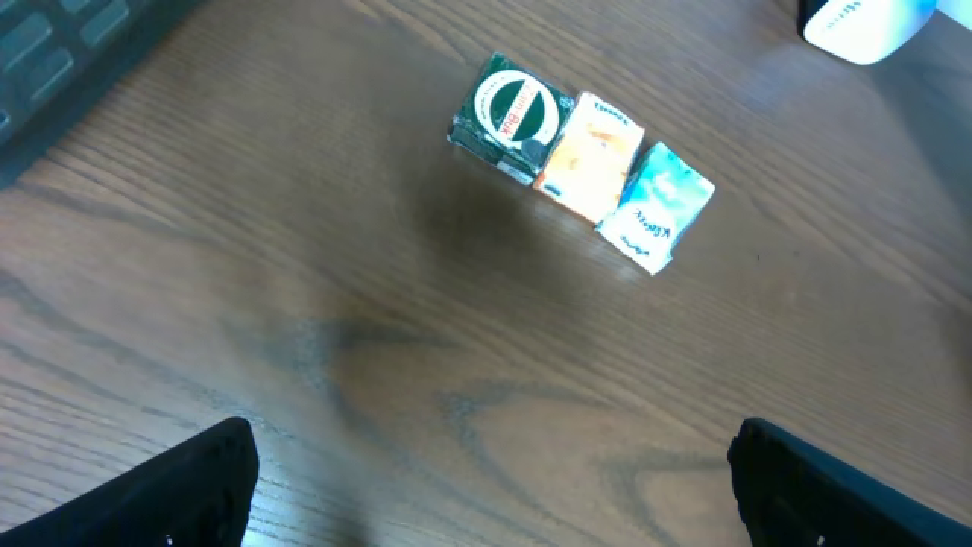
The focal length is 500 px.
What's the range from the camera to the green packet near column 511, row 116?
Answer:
Around 306 mm
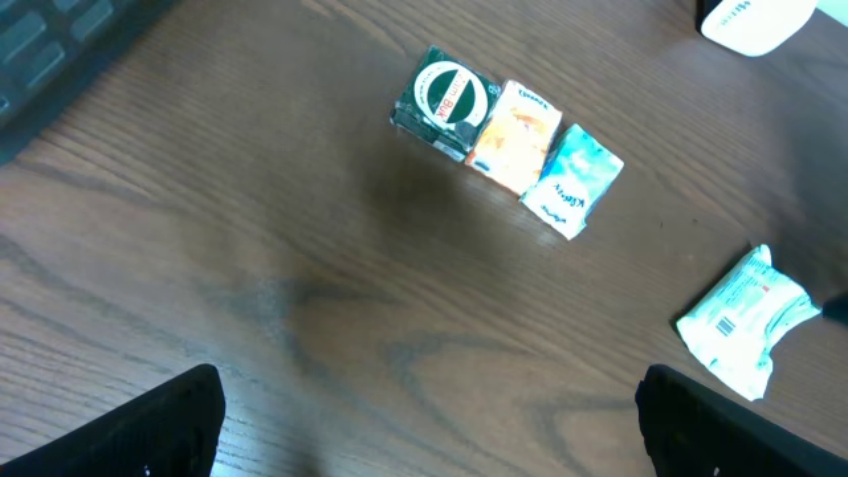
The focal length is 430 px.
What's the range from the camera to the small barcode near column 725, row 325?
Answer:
Around 348 mm
